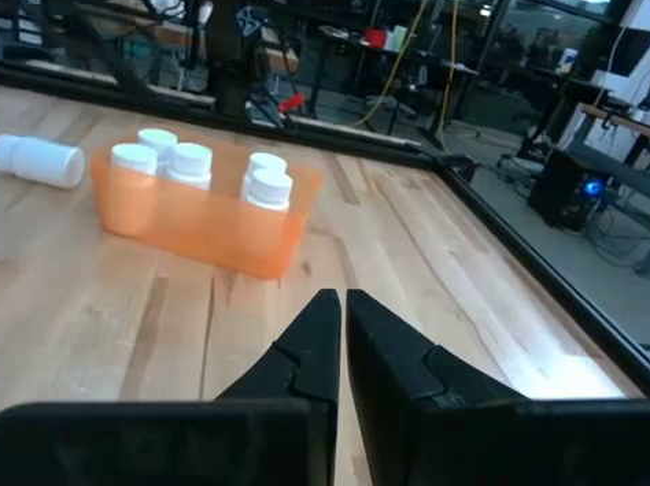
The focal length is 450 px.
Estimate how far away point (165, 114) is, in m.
0.683
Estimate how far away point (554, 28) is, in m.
3.996
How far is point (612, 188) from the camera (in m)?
3.215
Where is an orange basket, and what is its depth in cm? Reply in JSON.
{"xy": [210, 219], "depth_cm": 35.8}
